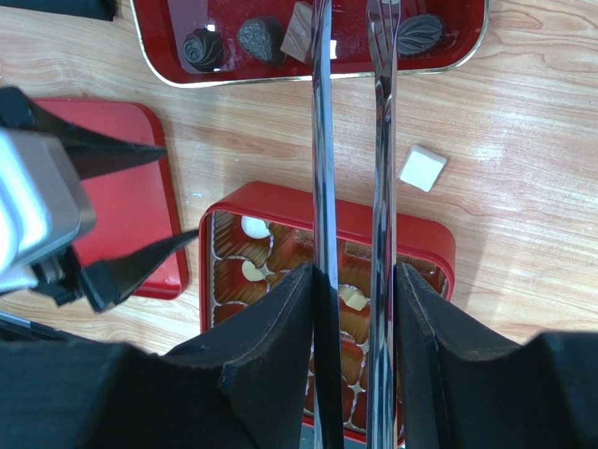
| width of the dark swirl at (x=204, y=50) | 28 millimetres. |
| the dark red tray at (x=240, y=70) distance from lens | 295 millimetres. |
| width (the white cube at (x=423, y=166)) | 25 millimetres. |
